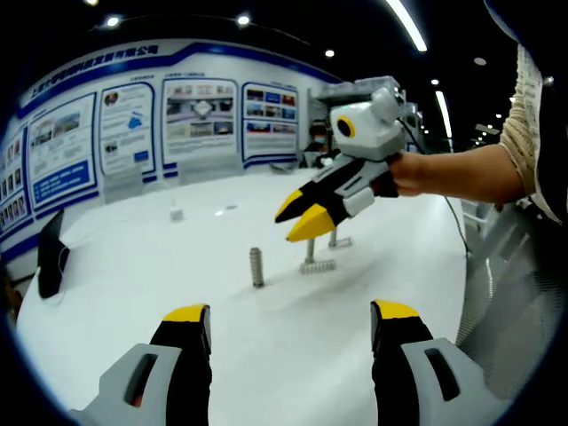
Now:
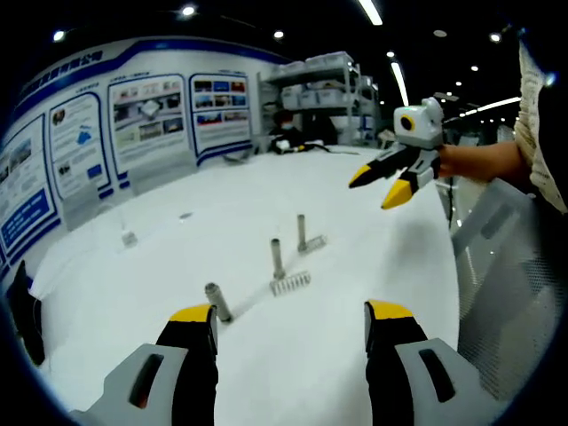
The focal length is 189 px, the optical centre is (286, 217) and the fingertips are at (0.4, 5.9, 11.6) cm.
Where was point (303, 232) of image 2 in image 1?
[335, 232]
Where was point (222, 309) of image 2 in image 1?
[258, 274]
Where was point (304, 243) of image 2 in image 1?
[335, 241]
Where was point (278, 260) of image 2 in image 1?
[310, 249]
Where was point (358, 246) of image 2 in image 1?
[380, 249]
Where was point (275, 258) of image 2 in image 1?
[308, 248]
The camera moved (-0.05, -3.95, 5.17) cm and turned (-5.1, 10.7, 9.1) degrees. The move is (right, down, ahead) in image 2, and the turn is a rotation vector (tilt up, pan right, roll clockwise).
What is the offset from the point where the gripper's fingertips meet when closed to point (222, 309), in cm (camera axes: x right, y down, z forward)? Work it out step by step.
Same point in image 1: (258, 274)
Lens distortion: too large to triangulate
Depth ≈ 17.2 cm
Right of the camera ≈ -6.7 cm
Down from the camera ≈ 9.6 cm
Offset = (right, down, depth) − fingertips = (-6.7, 9.6, 17.2) − (0.4, 5.9, 11.6) = (-7.1, 3.7, 5.6) cm
Between the fingers? no
